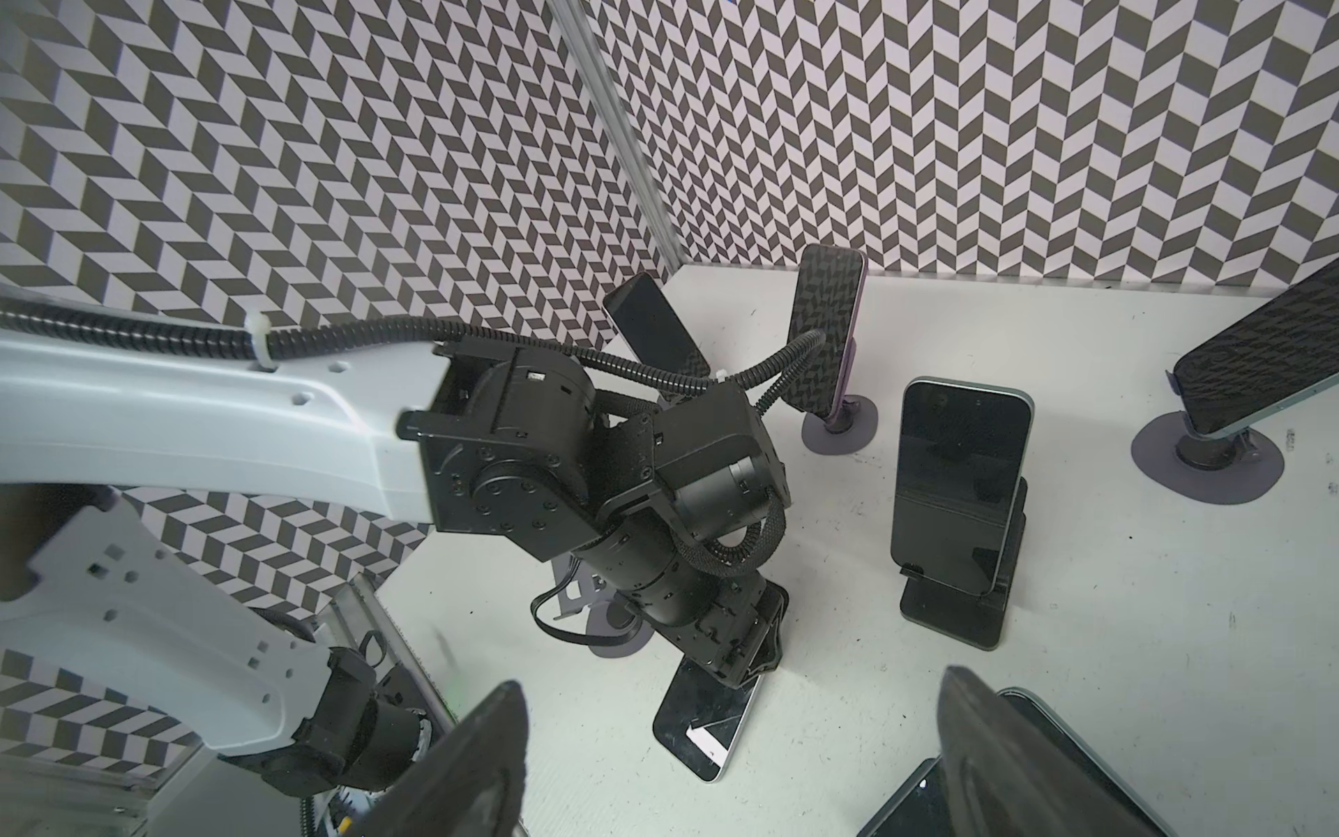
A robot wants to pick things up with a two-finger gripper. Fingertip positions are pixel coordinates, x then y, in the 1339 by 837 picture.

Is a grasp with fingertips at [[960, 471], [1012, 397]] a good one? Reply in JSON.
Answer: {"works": true}

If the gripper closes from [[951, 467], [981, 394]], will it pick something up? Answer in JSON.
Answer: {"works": true}

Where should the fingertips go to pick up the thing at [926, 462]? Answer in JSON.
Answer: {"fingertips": [[888, 421], [1052, 451]]}

